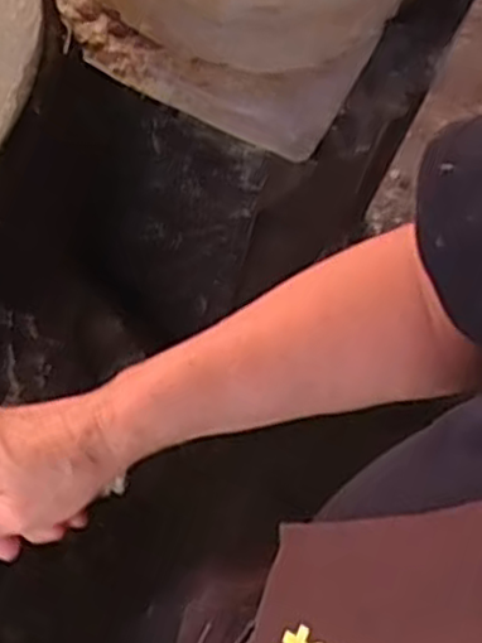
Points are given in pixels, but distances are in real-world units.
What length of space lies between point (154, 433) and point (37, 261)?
2.398 feet

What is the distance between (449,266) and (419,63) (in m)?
0.800

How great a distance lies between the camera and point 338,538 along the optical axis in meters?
0.293

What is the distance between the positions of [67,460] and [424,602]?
0.665 feet

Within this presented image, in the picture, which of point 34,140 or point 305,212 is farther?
point 305,212

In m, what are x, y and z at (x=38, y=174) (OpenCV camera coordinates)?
(-0.234, -0.169, 1.009)

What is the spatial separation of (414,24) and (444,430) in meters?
0.871

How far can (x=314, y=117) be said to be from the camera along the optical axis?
0.917 m

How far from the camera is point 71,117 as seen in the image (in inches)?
37.15

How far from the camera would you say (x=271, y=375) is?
0.410m

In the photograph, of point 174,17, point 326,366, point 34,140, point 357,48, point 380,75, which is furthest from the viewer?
point 380,75

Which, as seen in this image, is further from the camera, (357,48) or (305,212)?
(305,212)

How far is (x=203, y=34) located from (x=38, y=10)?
0.783ft

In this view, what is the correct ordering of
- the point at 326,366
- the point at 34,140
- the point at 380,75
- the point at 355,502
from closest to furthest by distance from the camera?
the point at 355,502
the point at 326,366
the point at 34,140
the point at 380,75

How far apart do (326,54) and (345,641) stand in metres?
0.665

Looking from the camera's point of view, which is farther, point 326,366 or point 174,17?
point 174,17

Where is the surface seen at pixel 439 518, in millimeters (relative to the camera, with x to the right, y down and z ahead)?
(59, 60, 271)

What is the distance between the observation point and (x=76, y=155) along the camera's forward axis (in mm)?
982

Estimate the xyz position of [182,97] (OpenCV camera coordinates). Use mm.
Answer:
(-55, -203, 812)

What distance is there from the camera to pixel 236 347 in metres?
0.414

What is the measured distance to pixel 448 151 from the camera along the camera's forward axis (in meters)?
0.356

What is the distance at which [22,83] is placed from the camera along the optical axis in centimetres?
55.2

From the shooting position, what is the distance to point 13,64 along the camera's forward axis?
553 mm
